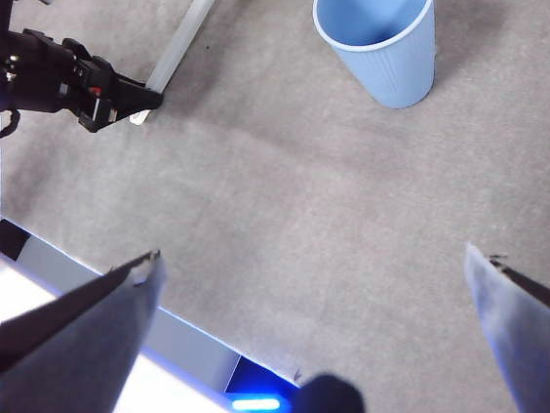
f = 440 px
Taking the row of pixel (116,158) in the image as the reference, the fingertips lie below it.
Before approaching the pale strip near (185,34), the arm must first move 15.0 cm to the left and 4.2 cm up.
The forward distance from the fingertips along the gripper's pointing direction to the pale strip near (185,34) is 40.6 cm.
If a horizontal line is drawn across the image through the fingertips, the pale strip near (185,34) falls above it.
